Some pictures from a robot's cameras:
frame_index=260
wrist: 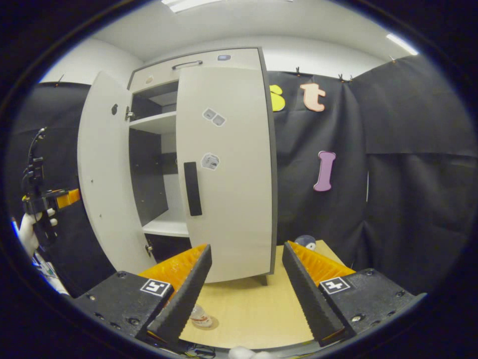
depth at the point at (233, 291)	52.5 cm
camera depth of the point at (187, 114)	39.1 cm
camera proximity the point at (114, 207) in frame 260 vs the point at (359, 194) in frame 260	The point at (114, 207) in frame 260
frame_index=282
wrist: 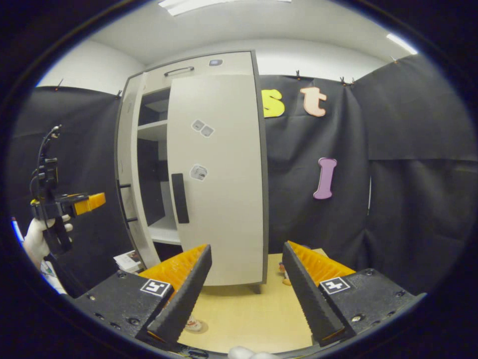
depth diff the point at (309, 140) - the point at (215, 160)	53.8 cm
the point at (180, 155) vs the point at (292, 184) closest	The point at (180, 155)
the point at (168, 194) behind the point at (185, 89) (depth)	40.4 cm
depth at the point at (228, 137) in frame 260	42.6 cm
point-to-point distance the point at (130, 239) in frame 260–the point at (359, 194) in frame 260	142.5 cm
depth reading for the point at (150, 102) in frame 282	52.6 cm
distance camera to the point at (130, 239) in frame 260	43.2 cm
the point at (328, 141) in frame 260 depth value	95.8 cm
